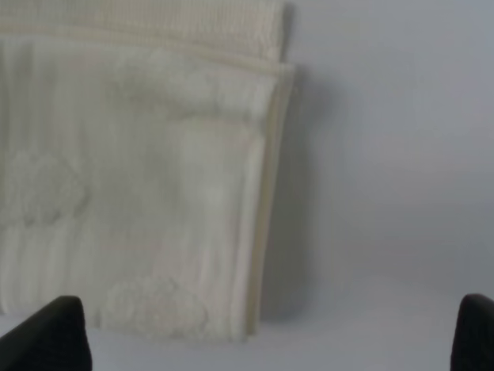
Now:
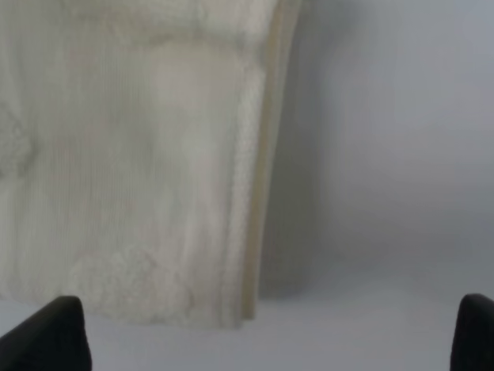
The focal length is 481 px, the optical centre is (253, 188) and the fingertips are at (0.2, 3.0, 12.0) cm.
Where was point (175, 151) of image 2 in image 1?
[195, 198]
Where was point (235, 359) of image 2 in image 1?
out of view
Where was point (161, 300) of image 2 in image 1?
[181, 316]
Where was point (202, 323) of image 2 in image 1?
[214, 335]
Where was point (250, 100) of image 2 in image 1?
[254, 158]
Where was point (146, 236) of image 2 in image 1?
[171, 264]
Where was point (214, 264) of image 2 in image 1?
[225, 286]
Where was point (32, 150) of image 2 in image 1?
[85, 196]
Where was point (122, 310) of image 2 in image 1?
[149, 325]
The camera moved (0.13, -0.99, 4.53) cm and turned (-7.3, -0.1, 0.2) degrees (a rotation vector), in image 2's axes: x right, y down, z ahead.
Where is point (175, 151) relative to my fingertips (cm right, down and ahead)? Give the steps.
Match in image 1: (195, 198)
Lens distortion: small
Corrected for the turn = (195, 198) rotated by (7.3, 0.1, -0.2) degrees = (195, 137)
Disparity in x = 195 - 175 = 20 px
Pixels from centre = 195 - 253 = -58 px
Depth = (focal length * move right - pixels from centre * move ahead) / disparity = (481 * 0.13 - (-58) * 4.53) / 20 = (62.53 - (-262.74)) / 20 = 325.27 / 20 = 16.3 cm
Right of the camera = (x - centre x) * depth / focal length = (175 - 253) * 16.3 / 481 = -2.6 cm
Down from the camera = (y - centre y) * depth / focal length = (151 - 188) * 16.3 / 481 = -1.3 cm
From the fingertips = (right, down, depth) - fingertips = (-2.6, -1.3, 16.3) - (0.2, 3.0, 12.0) = (-2.8, -4.3, 4.3) cm
Would the fingertips close on that exact spot? no
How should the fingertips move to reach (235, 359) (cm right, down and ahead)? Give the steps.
Match in image 1: out of view, so can't triangulate
Depth: about 18.1 cm
Right of the camera = (x - centre x) * depth / focal length = (235 - 253) * 18.1 / 481 = -0.7 cm
Down from the camera = (y - centre y) * depth / focal length = (359 - 188) * 18.1 / 481 = 6.4 cm
From the fingertips = (right, down, depth) - fingertips = (-0.7, 6.4, 18.1) - (0.2, 3.0, 12.0) = (-0.9, 3.4, 6.1) cm
Would the fingertips close on that exact spot? no
